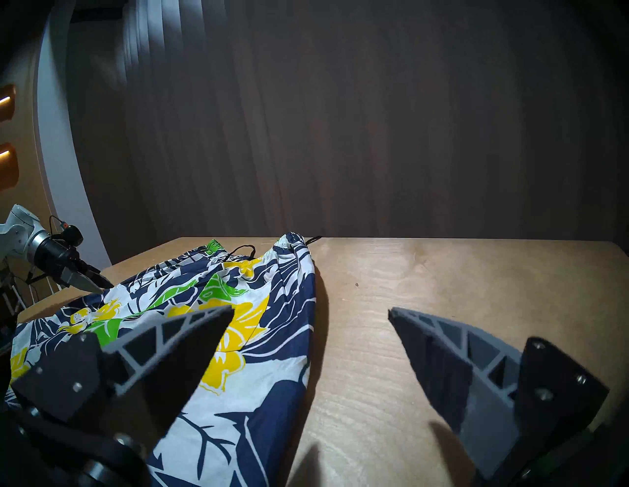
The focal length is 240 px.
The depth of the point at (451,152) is 79.6 cm.
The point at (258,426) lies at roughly 14.7 cm from the camera.
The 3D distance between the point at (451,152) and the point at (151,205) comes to 229.8 cm.
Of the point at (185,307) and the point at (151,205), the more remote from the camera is the point at (151,205).
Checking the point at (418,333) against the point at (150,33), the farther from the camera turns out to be the point at (150,33).
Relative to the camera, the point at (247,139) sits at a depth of 124.0 cm.
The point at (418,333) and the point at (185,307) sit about 31.1 cm from each other.
